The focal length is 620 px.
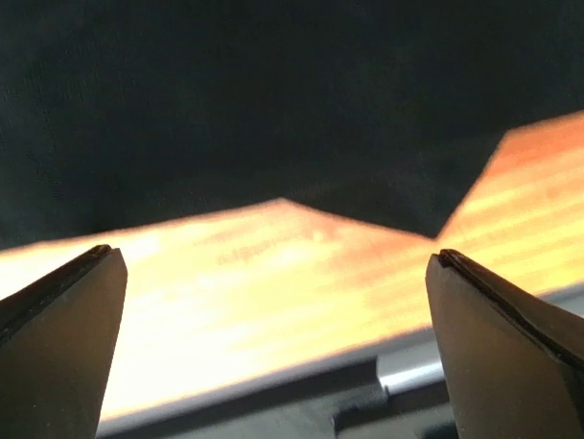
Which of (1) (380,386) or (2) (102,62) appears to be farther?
(1) (380,386)

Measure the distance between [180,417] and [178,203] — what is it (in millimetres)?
136

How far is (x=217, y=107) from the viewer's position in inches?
4.71

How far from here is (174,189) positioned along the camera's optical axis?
0.131 meters

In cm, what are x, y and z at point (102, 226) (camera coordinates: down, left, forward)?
(0.1, 4.2, 13.7)

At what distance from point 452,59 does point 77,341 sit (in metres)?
0.089

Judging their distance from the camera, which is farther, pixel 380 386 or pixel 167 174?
pixel 380 386

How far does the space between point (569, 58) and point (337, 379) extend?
148 millimetres

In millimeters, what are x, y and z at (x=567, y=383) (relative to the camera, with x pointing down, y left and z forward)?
(20, -34, 79)

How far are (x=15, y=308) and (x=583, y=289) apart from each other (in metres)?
0.169

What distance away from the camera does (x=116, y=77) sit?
0.114 meters

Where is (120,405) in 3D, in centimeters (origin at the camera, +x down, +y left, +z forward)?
(6.9, 6.4, 23.0)

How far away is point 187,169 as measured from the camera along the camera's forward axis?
12.8 cm

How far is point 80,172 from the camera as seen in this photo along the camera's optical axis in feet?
0.417

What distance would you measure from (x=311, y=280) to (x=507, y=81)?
0.289 ft

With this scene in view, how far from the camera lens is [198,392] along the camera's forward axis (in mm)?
227

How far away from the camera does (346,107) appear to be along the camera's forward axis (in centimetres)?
12.0

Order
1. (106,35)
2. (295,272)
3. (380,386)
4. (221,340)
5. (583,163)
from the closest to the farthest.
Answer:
(106,35)
(583,163)
(295,272)
(221,340)
(380,386)

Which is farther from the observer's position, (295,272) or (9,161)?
(295,272)

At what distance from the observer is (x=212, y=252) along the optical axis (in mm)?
174

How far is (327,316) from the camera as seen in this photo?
199mm

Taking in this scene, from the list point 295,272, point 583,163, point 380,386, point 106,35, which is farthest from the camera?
point 380,386

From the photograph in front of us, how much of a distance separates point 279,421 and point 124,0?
18.2 cm
